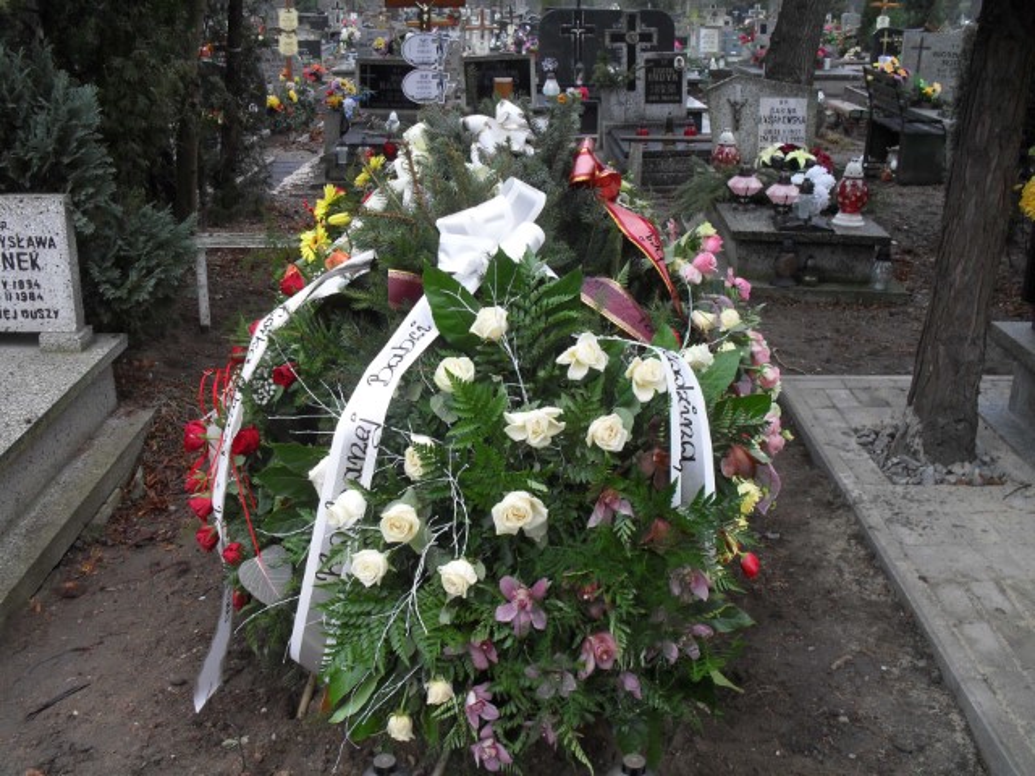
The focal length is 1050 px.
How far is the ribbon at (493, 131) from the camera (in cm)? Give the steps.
Opposite edges: (463, 126), (529, 126)
Actual size ≈ 18.4 cm
Apparent size = 529 - 463 = 66 px
Distance from the camera = focal length * actual size / apparent size = 1050 * 18.4 / 66 = 292.7 cm
